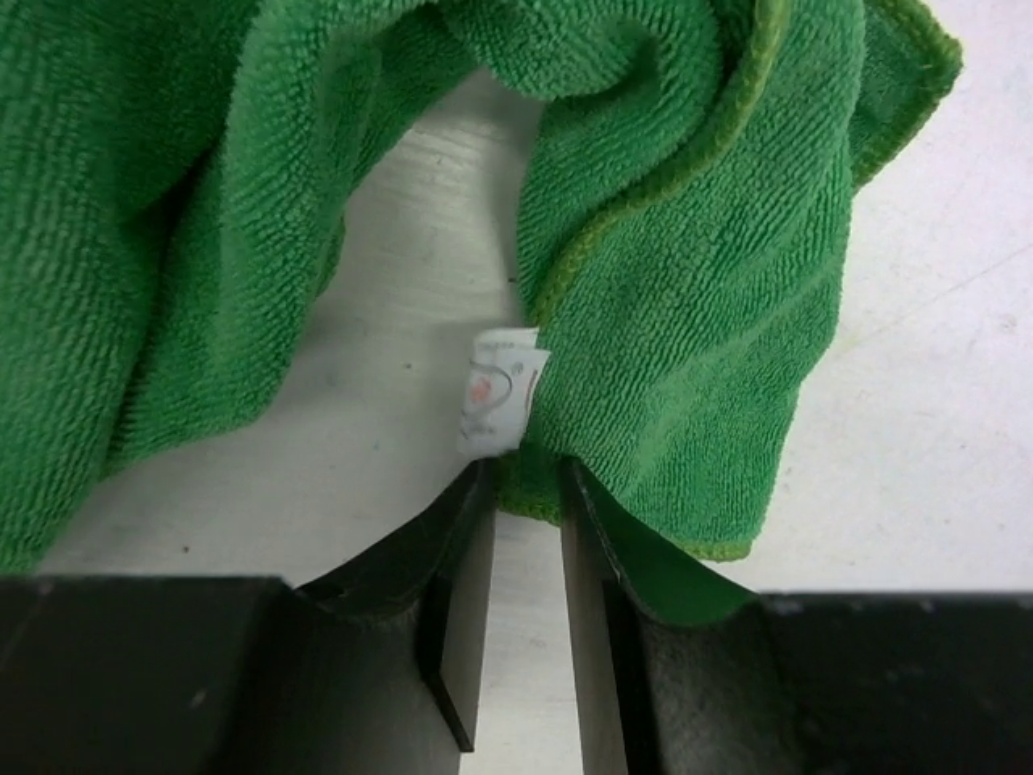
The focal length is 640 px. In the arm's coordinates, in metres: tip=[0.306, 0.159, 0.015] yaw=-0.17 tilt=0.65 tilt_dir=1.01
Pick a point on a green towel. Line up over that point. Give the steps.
Green towel: at (188, 141)
Where the gripper would land: (522, 472)
Error right in the image ≈ -0.054 m
Error up in the image ≈ 0.067 m
Image right, in the arm's axes = (cos(yaw), sin(yaw)) = (cos(-0.17), sin(-0.17)) = (0.986, -0.169)
Image up, in the arm's axes = (-sin(yaw), cos(yaw)) = (0.169, 0.986)
Move = error right × image right + error up × image up = -0.054 × (0.986, -0.169) + 0.067 × (0.169, 0.986) = (-0.042, 0.075) m
Goal = tip + move = (0.306, 0.159) + (-0.042, 0.075) = (0.264, 0.234) m
Length of the move = √((-0.042)² + 0.075²) = 0.086 m
Already lined up (within 0.02 m)? 0.086 ≥ 0.02, so no
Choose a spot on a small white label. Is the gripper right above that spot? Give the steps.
Small white label: at (507, 364)
Where the gripper would land: (522, 472)
Error right in the image ≈ -0.004 m
Error up in the image ≈ 0.027 m
Image right, in the arm's axes = (cos(yaw), sin(yaw)) = (cos(-0.17), sin(-0.17)) = (0.986, -0.169)
Image up, in the arm's axes = (-sin(yaw), cos(yaw)) = (0.169, 0.986)
Move = error right × image right + error up × image up = -0.004 × (0.986, -0.169) + 0.027 × (0.169, 0.986) = (0.001, 0.027) m
Goal = tip + move = (0.306, 0.159) + (0.001, 0.027) = (0.307, 0.186) m
Length of the move = √(0.001² + 0.027²) = 0.027 m
Lined up (within 0.02 m)? 0.027 ≥ 0.02, so no
